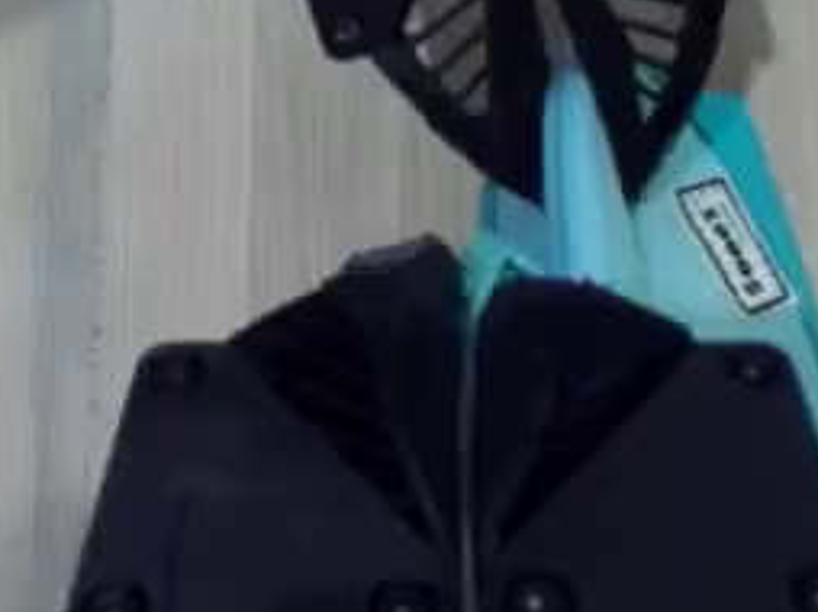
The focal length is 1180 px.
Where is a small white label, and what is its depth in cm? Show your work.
Location: (710, 204)
Edges: (698, 185), (768, 309)
Apparent size = √((768 - 698)² + (309 - 185)²) = 142 px
Physical size ≈ 3.1 cm
Distance = focal length · physical size / apparent size = 1180 · 3.1 / 142 = 25.8 cm
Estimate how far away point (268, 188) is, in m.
0.339
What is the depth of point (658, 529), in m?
0.119
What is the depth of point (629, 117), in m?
0.238
